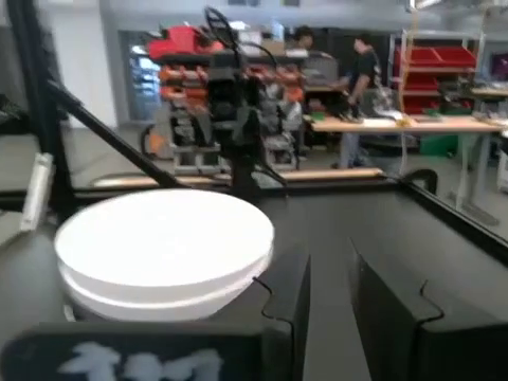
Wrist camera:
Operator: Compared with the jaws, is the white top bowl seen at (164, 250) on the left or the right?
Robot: Left
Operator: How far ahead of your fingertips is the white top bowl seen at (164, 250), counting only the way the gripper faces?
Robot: 0.112 m
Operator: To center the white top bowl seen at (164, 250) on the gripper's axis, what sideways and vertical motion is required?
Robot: Left: 0.101 m, down: 0.065 m
